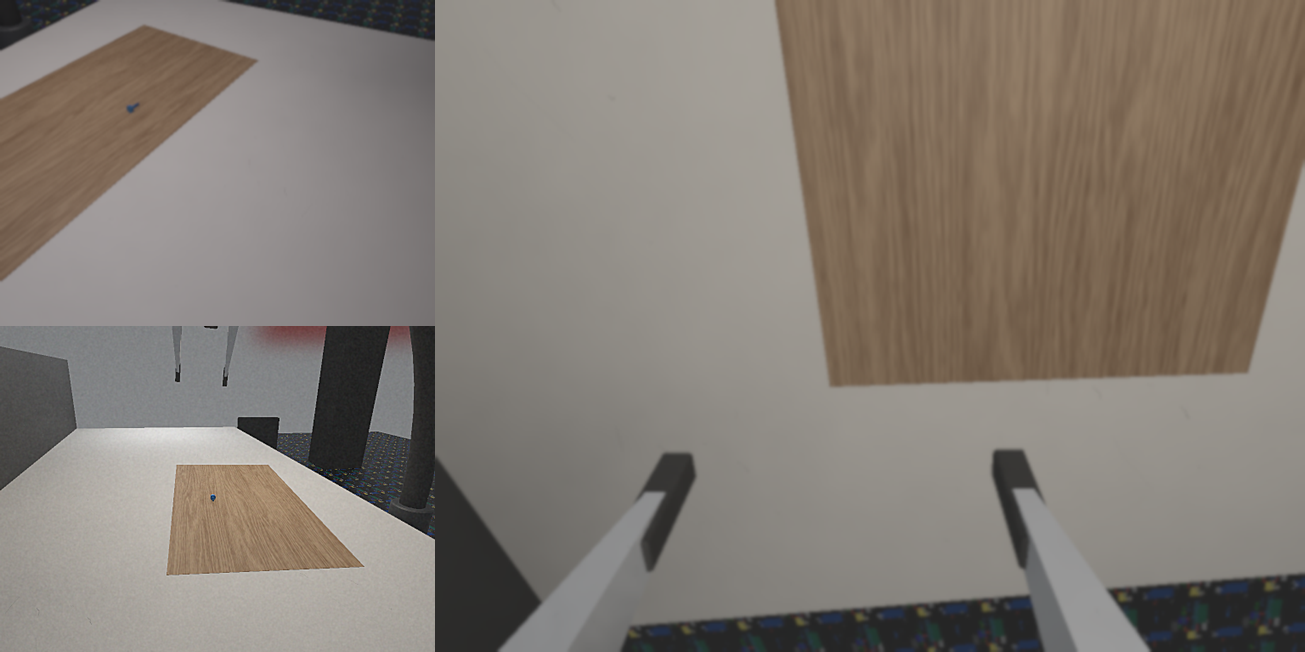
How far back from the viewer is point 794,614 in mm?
1670

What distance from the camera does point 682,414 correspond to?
0.499 meters

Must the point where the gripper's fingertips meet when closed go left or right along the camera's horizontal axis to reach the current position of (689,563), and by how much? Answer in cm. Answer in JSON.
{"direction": "left", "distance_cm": 18.4}

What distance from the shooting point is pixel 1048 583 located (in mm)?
101

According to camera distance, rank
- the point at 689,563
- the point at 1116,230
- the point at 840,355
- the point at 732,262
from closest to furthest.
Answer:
the point at 1116,230 < the point at 732,262 < the point at 840,355 < the point at 689,563

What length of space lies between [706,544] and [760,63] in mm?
458

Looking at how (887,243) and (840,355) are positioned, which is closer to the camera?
(887,243)

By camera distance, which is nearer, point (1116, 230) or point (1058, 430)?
point (1116, 230)

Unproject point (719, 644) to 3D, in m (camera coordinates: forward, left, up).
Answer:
(1.763, 0.473, -1.001)

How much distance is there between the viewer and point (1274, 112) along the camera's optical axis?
0.352 metres

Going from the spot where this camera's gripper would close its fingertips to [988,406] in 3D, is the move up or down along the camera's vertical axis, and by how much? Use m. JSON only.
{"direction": "down", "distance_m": 0.033}

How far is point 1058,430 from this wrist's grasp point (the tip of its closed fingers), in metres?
0.378

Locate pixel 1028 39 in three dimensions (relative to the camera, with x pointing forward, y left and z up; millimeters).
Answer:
(343, -97, 175)

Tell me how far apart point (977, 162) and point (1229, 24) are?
0.162 meters

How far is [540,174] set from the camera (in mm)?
405

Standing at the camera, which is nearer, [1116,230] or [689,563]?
[1116,230]

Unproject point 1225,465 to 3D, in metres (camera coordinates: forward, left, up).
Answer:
(0.483, -0.306, -0.121)

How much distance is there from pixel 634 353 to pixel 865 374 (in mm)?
195

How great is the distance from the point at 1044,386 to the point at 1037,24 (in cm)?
26.4

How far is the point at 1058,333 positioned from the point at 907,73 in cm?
22.1

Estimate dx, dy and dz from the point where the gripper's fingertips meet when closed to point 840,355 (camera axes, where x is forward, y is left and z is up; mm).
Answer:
(314, 17, 11)

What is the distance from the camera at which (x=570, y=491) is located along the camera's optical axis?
554mm

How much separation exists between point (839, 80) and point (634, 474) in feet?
1.325

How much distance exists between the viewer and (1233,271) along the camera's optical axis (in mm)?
401

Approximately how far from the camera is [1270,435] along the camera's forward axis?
0.465m

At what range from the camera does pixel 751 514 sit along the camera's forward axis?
0.550 m

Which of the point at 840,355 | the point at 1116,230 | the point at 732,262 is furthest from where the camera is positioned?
the point at 840,355
